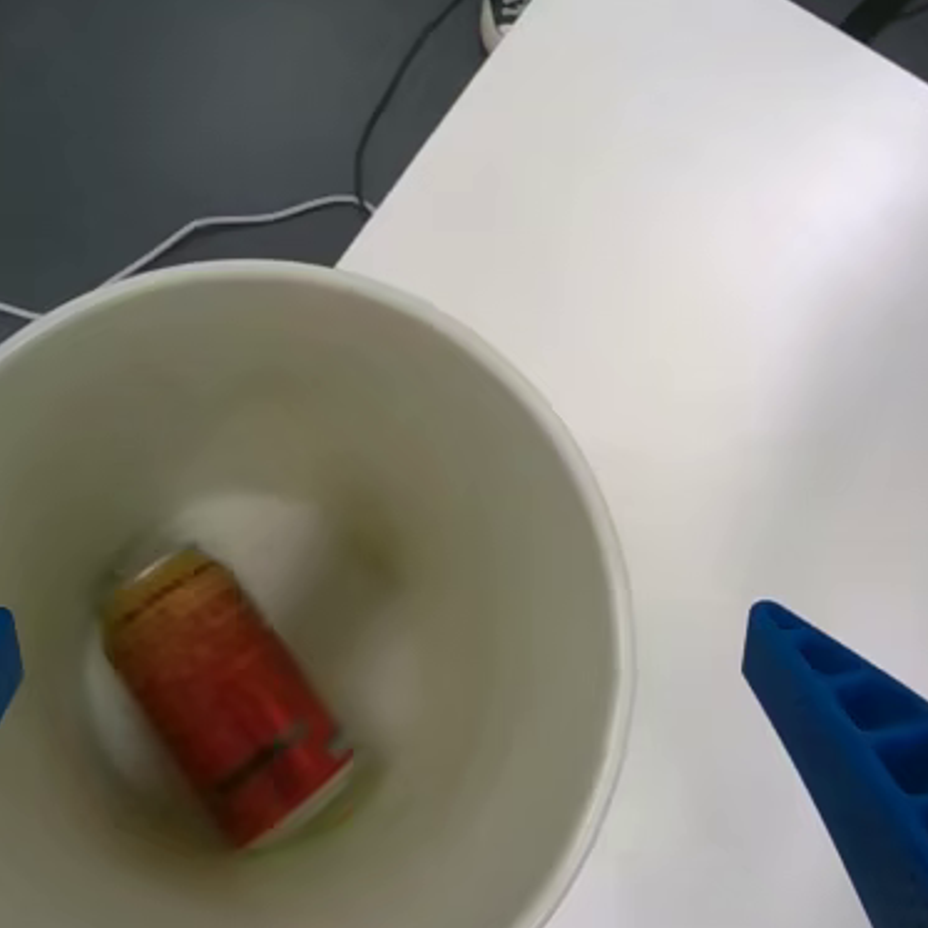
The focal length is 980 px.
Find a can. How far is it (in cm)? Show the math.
Location: (230, 700)
Endpoints: (140, 572), (300, 812)
Size in the image = √((300 - 140)² + (812 - 572)²) = 288 px
True size ≈ 10.7 cm
Depth = focal length × true size / size in the image = 980 × 10.7 / 288 = 36.4 cm
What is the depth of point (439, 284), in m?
0.558
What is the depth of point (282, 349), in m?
0.325
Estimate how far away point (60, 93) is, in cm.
143.3
